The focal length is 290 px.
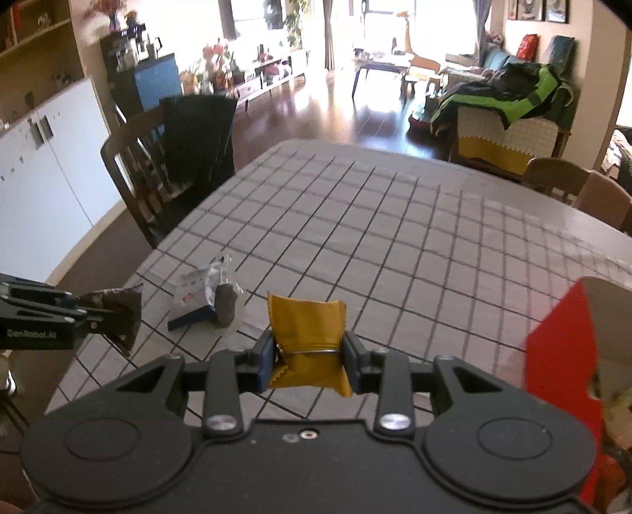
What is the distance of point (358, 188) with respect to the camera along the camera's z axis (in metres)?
0.45

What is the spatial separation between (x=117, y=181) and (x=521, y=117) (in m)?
2.03

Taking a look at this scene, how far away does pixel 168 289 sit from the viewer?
0.34 meters

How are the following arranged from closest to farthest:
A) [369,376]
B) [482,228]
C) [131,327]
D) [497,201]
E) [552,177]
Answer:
1. [369,376]
2. [131,327]
3. [482,228]
4. [497,201]
5. [552,177]

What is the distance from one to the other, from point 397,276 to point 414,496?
0.31 m

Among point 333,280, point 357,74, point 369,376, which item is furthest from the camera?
point 357,74

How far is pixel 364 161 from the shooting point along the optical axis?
1.648ft

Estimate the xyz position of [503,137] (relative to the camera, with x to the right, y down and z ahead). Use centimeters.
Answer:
(117.7, -79.7, 137.1)

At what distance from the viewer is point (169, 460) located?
0.136ft

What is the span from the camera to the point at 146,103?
1.58m

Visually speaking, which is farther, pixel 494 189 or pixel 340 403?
pixel 494 189

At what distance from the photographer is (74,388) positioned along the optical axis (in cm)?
24.6

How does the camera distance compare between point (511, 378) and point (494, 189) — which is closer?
point (511, 378)

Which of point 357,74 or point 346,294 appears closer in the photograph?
point 346,294

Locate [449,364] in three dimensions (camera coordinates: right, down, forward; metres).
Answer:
(0.043, 0.029, 0.079)

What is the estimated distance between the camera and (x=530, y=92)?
3.801 ft

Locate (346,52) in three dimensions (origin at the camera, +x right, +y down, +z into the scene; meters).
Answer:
(0.557, -3.317, 3.596)

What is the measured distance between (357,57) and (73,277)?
346.8 cm

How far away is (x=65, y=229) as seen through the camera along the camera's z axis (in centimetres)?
136.8

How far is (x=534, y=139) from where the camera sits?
1.28 meters

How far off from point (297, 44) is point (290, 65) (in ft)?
1.88

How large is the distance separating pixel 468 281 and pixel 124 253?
1.74 meters

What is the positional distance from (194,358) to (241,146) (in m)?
2.37
